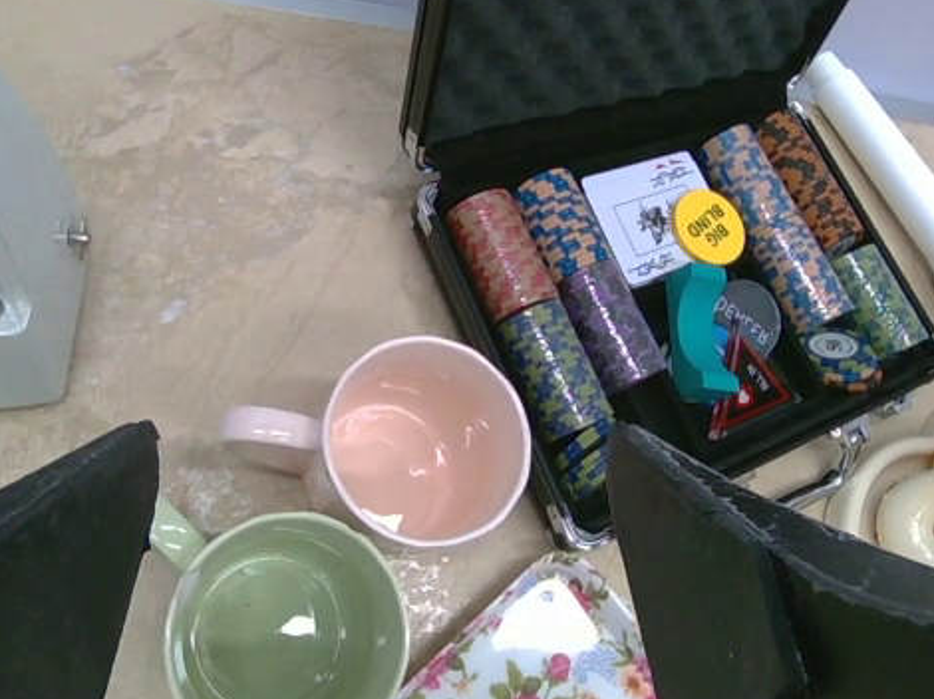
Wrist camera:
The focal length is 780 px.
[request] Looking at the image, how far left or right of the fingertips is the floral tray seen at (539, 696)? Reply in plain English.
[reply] 7 cm right, roughly.
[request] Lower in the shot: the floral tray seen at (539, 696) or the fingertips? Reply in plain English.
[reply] In the shot, the floral tray seen at (539, 696) appears lower than the fingertips.
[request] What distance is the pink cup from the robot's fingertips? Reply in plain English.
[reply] It's 25 cm.
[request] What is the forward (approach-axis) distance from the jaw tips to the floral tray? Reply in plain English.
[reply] Approx. 3 cm.
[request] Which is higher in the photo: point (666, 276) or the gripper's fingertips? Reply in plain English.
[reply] Point (666, 276) is higher in the photo.
